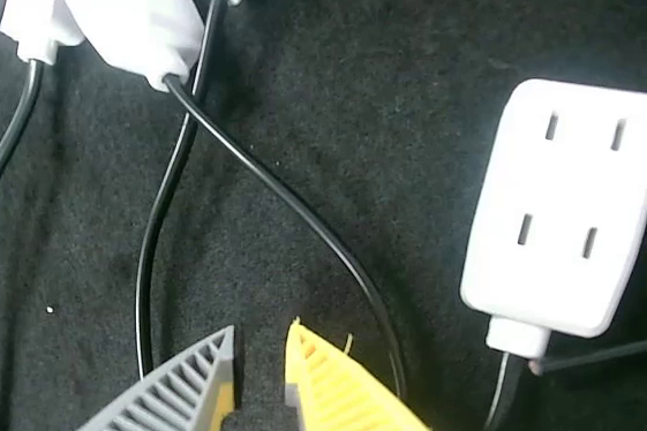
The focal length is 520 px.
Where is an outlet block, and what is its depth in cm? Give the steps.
Pixel: (561, 211)
Edge pixels: (524, 356), (596, 87)
Size in the image = sqrt((596 - 524)^2 + (356 - 87)^2) = 278 px
Physical size: about 5.6 cm
Distance = focal length * physical size / size in the image = 520 * 5.6 / 278 = 10.5 cm
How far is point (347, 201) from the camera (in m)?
0.142
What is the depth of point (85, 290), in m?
0.170
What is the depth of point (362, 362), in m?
0.141
